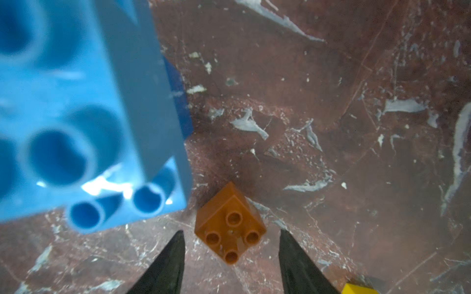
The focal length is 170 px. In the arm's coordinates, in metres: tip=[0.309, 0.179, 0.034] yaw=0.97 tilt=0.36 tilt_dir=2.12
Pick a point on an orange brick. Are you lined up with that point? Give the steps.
Orange brick: at (229, 227)
Going straight down, the gripper lands at: (232, 238)
Gap right in the image ≈ -0.002 m
Gap up in the image ≈ 0.007 m
Image right, in the arm's axes = (cos(yaw), sin(yaw)) = (cos(0.97), sin(0.97)) = (0.565, 0.825)
Image up, in the arm's axes = (-sin(yaw), cos(yaw)) = (-0.825, 0.565)
Move = gap right * image right + gap up * image up = -0.002 * (0.565, 0.825) + 0.007 * (-0.825, 0.565) = (-0.007, 0.002) m
New position = tip + move = (0.309, 0.179) + (-0.007, 0.002) = (0.302, 0.181) m
Distance to move = sqrt((-0.007)^2 + 0.002^2) = 0.007 m
Lined up (within 0.02 m)? 0.007 < 0.02, so yes
